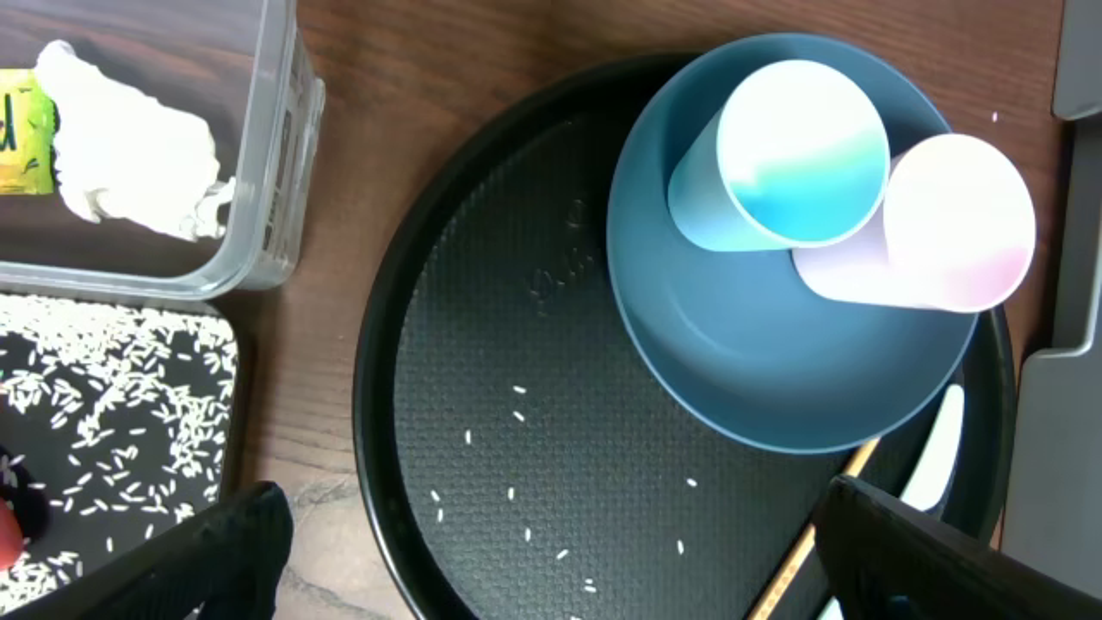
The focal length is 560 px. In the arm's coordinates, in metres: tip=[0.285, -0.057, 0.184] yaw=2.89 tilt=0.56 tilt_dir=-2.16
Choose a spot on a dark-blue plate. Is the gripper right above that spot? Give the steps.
Dark-blue plate: pixel (801, 371)
Where the gripper would land: (477, 402)
Offset right in the picture ≈ 0.174 m
Offset up in the picture ≈ 0.016 m
Picture right, in the arm's axes = (cos(yaw), sin(yaw)) = (cos(2.89), sin(2.89)) = (-0.969, 0.249)
Picture up, in the arm's axes = (-sin(yaw), cos(yaw)) = (-0.249, -0.969)
Move = offset right × picture right + offset up × picture up = 0.174 × (-0.969, 0.249) + 0.016 × (-0.249, -0.969) = (-0.173, 0.028) m
Goal = tip + move = (0.285, -0.057) + (-0.173, 0.028) = (0.112, -0.029) m
Length of the move = √((-0.173)² + 0.028²) = 0.175 m
Lined up (within 0.02 m)? 0.175 ≥ 0.02, so no
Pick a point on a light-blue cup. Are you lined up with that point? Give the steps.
Light-blue cup: pixel (779, 181)
Where the gripper would land: (477, 402)
Offset right in the picture ≈ 0.139 m
Offset up in the picture ≈ 0.108 m
Picture right, in the arm's axes = (cos(yaw), sin(yaw)) = (cos(2.89), sin(2.89)) = (-0.969, 0.249)
Picture up, in the arm's axes = (-sin(yaw), cos(yaw)) = (-0.249, -0.969)
Move = offset right × picture right + offset up × picture up = 0.139 × (-0.969, 0.249) + 0.108 × (-0.249, -0.969) = (-0.162, -0.070) m
Goal = tip + move = (0.285, -0.057) + (-0.162, -0.070) = (0.123, -0.127) m
Length of the move = √((-0.162)² + (-0.070)²) = 0.176 m
Lined up (within 0.02 m)? 0.176 ≥ 0.02, so no
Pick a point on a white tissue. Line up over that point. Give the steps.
White tissue: pixel (135, 164)
Where the gripper would land: (477, 402)
Offset right in the picture ≈ -0.147 m
Offset up in the picture ≈ 0.103 m
Picture right, in the arm's axes = (cos(yaw), sin(yaw)) = (cos(2.89), sin(2.89)) = (-0.969, 0.249)
Picture up, in the arm's axes = (-sin(yaw), cos(yaw)) = (-0.249, -0.969)
Move = offset right × picture right + offset up × picture up = -0.147 × (-0.969, 0.249) + 0.103 × (-0.249, -0.969) = (0.117, -0.136) m
Goal = tip + move = (0.285, -0.057) + (0.117, -0.136) = (0.402, -0.193) m
Length of the move = √(0.117² + (-0.136)²) = 0.179 m
Lined up already (within 0.02 m)? 0.179 ≥ 0.02, so no
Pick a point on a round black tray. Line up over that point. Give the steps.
Round black tray: pixel (491, 319)
Where the gripper would land: (477, 402)
Offset right in the picture ≈ 0.006 m
Offset up in the picture ≈ 0.041 m
Picture right, in the arm's axes = (cos(yaw), sin(yaw)) = (cos(2.89), sin(2.89)) = (-0.969, 0.249)
Picture up, in the arm's axes = (-sin(yaw), cos(yaw)) = (-0.249, -0.969)
Move = offset right × picture right + offset up × picture up = 0.006 × (-0.969, 0.249) + 0.041 × (-0.249, -0.969) = (-0.016, -0.038) m
Goal = tip + move = (0.285, -0.057) + (-0.016, -0.038) = (0.269, -0.095) m
Length of the move = √((-0.016)² + (-0.038)²) = 0.041 m
Lined up already (within 0.02 m)? 0.041 ≥ 0.02, so no
